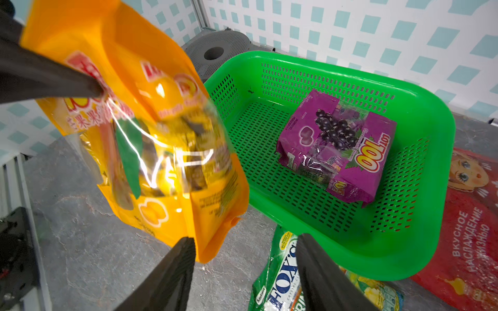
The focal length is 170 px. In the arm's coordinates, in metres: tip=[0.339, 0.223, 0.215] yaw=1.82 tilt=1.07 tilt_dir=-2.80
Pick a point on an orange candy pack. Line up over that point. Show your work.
Orange candy pack: at (173, 186)
Where the gripper would land: (267, 268)
Offset right in the image ≈ -0.047 m
Offset up in the image ≈ 0.035 m
Image right, in the arm's axes = (cos(yaw), sin(yaw)) = (cos(1.82), sin(1.82)) = (-0.247, 0.969)
Image up, in the arm's axes = (-sin(yaw), cos(yaw)) = (-0.969, -0.247)
Move = offset right × image right + offset up × image up = -0.047 × (-0.247, 0.969) + 0.035 × (-0.969, -0.247) = (-0.022, -0.054) m
Target = tip + move = (0.339, 0.223) + (-0.022, -0.054) = (0.317, 0.169) m
Length of the move = √((-0.022)² + (-0.054)²) = 0.058 m
Lined up to begin with (within 0.02 m)? 0.058 ≥ 0.02, so no
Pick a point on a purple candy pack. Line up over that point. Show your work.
Purple candy pack: at (334, 141)
Where the gripper would land: (267, 268)
Offset right in the image ≈ 0.120 m
Offset up in the image ≈ 0.158 m
Image right, in the arm's axes = (cos(yaw), sin(yaw)) = (cos(1.82), sin(1.82)) = (-0.247, 0.969)
Image up, in the arm's axes = (-sin(yaw), cos(yaw)) = (-0.969, -0.247)
Move = offset right × image right + offset up × image up = 0.120 × (-0.247, 0.969) + 0.158 × (-0.969, -0.247) = (-0.183, 0.077) m
Target = tip + move = (0.339, 0.223) + (-0.183, 0.077) = (0.156, 0.300) m
Length of the move = √((-0.183)² + 0.077²) = 0.199 m
Lined up to begin with (within 0.02 m)? 0.199 ≥ 0.02, so no
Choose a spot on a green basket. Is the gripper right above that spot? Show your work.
Green basket: at (379, 240)
Where the gripper would land: (267, 268)
Offset right in the image ≈ 0.145 m
Offset up in the image ≈ 0.028 m
Image right, in the arm's axes = (cos(yaw), sin(yaw)) = (cos(1.82), sin(1.82)) = (-0.247, 0.969)
Image up, in the arm's axes = (-sin(yaw), cos(yaw)) = (-0.969, -0.247)
Move = offset right × image right + offset up × image up = 0.145 × (-0.247, 0.969) + 0.028 × (-0.969, -0.247) = (-0.063, 0.134) m
Target = tip + move = (0.339, 0.223) + (-0.063, 0.134) = (0.276, 0.357) m
Length of the move = √((-0.063)² + 0.134²) = 0.148 m
Lined up (within 0.02 m)? 0.148 ≥ 0.02, so no
